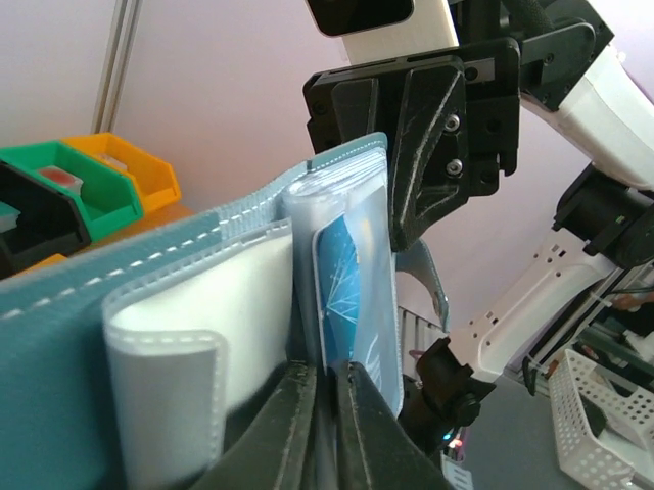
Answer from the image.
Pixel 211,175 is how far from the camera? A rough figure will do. 32in
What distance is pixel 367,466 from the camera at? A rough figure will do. 2in
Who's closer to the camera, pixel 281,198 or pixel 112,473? pixel 112,473
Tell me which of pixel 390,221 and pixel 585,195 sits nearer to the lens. pixel 390,221
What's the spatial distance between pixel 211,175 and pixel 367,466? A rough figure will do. 32in
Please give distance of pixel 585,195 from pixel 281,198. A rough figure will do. 17in
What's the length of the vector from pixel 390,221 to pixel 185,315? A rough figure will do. 3in
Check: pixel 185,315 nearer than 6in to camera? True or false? true
